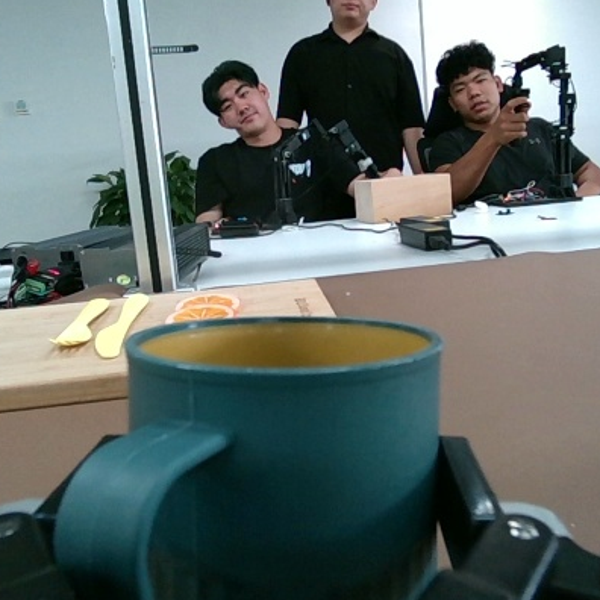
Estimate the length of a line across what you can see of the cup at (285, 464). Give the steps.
Actual size ≈ 7.1 cm
Opposite edges: (82, 464), (434, 464)
Size in the image = 434 − 82 = 352 px
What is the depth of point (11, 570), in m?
0.095
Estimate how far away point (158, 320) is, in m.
0.495
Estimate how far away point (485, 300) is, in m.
0.547
